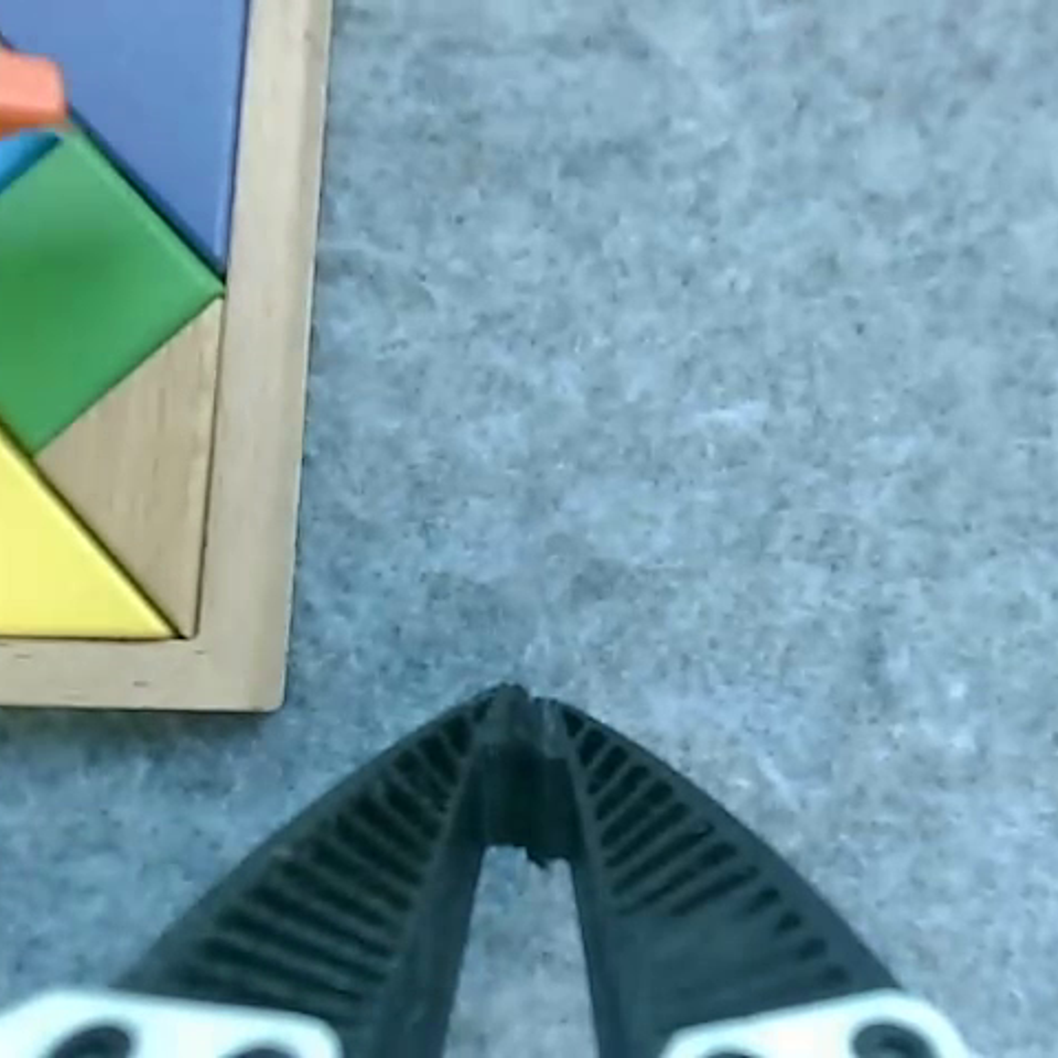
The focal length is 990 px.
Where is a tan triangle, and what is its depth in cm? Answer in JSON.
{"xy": [128, 463], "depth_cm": 13.8}
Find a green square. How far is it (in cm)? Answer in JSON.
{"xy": [65, 281], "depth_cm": 14.2}
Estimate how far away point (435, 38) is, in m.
0.156
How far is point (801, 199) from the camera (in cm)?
14.9
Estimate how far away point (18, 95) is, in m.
0.125
